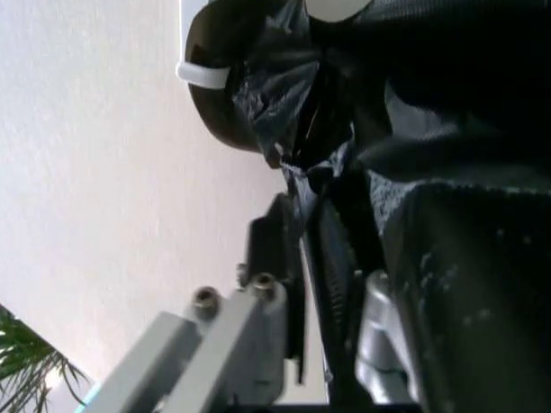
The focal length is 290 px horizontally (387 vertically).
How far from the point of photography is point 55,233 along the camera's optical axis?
349 mm

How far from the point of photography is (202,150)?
0.651 feet

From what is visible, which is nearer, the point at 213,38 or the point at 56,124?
the point at 213,38

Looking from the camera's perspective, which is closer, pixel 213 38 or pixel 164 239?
pixel 213 38

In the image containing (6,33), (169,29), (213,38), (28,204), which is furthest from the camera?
(28,204)

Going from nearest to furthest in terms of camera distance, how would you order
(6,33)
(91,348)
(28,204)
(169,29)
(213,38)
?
(213,38) → (169,29) → (6,33) → (28,204) → (91,348)

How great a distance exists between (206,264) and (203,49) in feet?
0.519

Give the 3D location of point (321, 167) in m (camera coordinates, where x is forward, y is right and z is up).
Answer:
(0.114, 0.018, 0.011)

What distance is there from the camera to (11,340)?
107.2 centimetres

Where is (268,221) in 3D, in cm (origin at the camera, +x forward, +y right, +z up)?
(10.8, -0.3, -0.4)

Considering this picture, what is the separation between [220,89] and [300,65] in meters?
0.036

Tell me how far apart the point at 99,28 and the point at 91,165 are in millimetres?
105

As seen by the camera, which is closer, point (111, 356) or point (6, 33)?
point (6, 33)

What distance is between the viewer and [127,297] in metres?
0.341

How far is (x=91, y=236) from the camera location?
315 millimetres

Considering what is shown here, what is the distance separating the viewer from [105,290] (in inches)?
14.06

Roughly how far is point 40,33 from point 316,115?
22.9cm

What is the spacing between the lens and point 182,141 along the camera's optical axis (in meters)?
0.203

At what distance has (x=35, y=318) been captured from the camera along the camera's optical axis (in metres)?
0.525

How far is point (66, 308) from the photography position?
1.452ft

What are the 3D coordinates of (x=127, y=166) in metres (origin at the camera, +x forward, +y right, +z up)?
(0.239, -0.123, 0.025)

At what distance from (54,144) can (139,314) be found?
16.9cm
